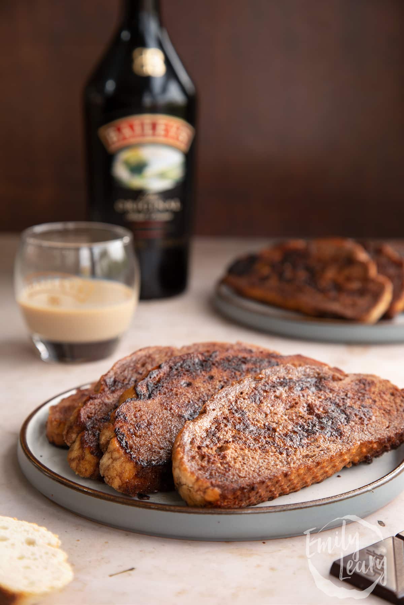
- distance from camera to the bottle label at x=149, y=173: 32.3 in
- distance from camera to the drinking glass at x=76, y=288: 27.9 in
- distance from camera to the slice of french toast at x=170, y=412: 21.2 in
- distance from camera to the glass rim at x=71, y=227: 29.3 in
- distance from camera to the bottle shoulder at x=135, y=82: 31.6 in
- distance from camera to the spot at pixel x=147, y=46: 31.9 in
